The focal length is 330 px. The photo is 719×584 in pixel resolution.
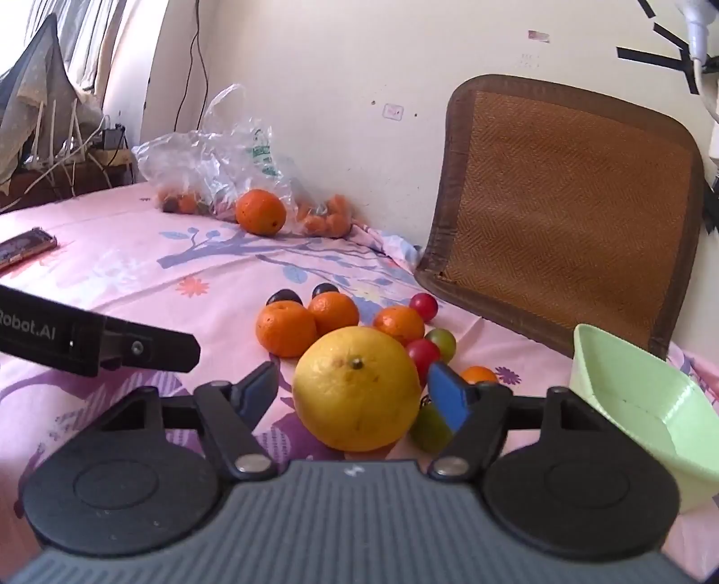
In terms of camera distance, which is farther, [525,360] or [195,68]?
[195,68]

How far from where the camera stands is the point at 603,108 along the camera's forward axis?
28.9 centimetres

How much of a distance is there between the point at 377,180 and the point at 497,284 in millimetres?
245

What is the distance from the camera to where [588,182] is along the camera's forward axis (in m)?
0.332

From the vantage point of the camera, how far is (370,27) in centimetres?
43.8

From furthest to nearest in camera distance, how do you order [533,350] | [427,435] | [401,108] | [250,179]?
[250,179] → [401,108] → [533,350] → [427,435]

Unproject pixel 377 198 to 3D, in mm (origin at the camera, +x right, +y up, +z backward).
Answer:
(42, 144, -524)

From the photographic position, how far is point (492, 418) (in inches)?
2.83

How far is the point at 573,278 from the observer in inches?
14.54

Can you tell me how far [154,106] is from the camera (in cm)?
62.9

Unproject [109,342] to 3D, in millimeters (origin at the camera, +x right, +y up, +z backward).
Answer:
(-83, -18, -93)

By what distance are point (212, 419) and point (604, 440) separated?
0.091 m

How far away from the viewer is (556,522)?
0.036 metres

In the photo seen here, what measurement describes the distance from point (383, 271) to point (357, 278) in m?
0.060

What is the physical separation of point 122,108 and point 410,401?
1.022 m

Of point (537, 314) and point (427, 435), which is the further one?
point (537, 314)

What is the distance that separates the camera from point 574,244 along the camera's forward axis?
0.356 metres

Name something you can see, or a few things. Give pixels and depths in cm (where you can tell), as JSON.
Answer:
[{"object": "light green bowl", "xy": [638, 404]}, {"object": "big yellow fruit", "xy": [357, 389], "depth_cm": 12.5}, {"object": "pink bed sheet", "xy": [135, 270], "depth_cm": 28.0}]
